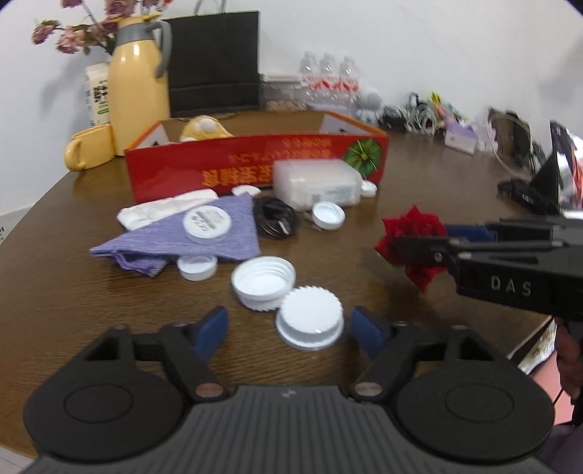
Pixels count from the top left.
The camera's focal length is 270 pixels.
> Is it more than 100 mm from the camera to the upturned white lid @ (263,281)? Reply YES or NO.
YES
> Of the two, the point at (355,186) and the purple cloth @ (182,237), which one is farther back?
point at (355,186)
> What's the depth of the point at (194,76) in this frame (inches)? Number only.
21.6
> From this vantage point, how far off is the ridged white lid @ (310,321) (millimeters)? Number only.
149
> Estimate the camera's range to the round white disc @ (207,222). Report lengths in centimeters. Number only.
21.6
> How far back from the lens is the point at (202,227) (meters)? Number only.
0.212
